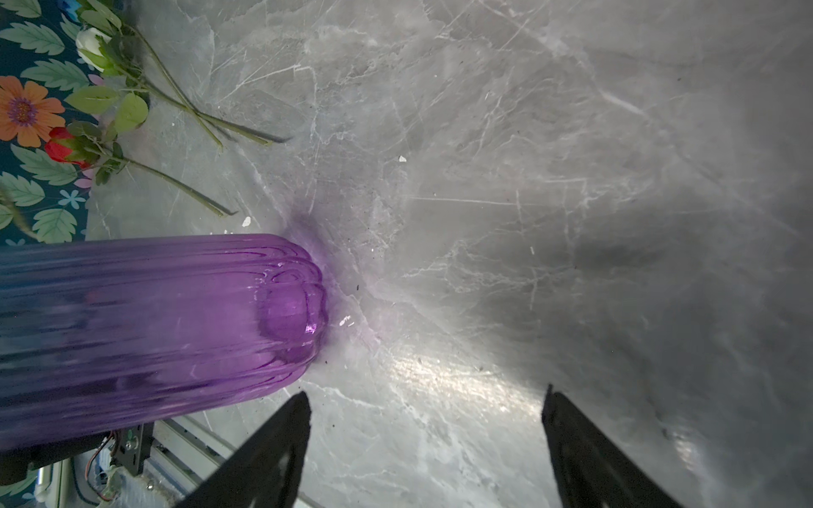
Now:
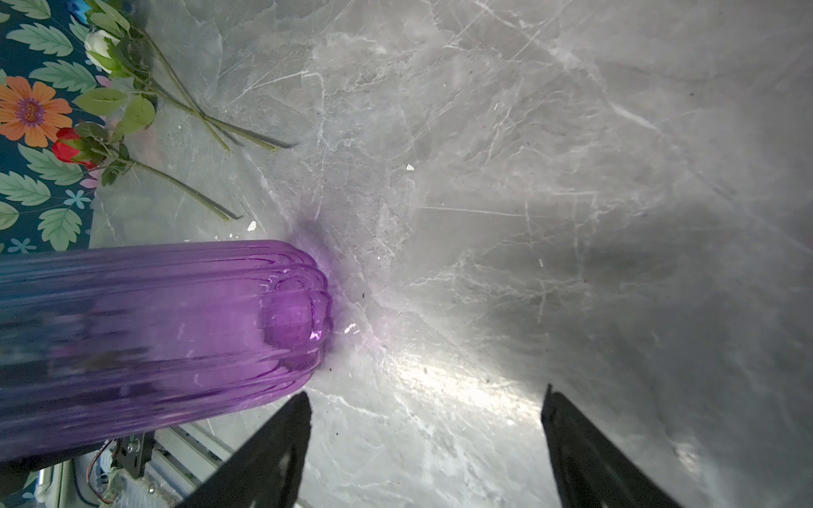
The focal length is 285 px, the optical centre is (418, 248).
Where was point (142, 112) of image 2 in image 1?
[135, 110]
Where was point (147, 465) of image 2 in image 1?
[146, 462]
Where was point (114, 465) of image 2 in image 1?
[113, 463]
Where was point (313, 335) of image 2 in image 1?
[308, 329]
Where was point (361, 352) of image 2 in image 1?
[356, 343]
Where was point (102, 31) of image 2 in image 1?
[93, 28]
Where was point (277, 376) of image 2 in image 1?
[273, 368]
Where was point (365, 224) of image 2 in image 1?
[358, 216]
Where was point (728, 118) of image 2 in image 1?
[714, 102]
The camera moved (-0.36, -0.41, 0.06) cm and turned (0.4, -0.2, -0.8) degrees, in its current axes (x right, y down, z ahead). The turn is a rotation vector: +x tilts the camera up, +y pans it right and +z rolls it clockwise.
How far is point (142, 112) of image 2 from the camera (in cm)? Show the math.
In image 1: (135, 110)
Lens distortion: small, but non-square pixels can throw off triangulation
Depth ≈ 39.8 cm
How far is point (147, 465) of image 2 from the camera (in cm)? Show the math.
In image 1: (146, 462)
Lens distortion: small, but non-square pixels can throw off triangulation
Depth ≈ 31.5 cm
